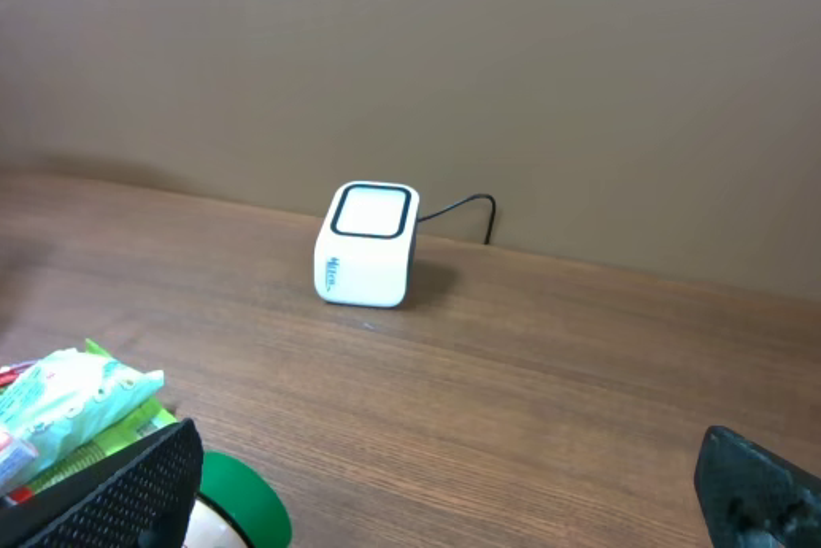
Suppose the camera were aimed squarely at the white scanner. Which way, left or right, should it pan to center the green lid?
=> Left.
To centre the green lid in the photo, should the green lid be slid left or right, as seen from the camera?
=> Right.
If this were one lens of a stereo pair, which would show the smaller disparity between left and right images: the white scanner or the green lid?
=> The white scanner.
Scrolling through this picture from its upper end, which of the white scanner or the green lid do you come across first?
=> The white scanner.
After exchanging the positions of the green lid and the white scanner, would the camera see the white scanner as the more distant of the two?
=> No.
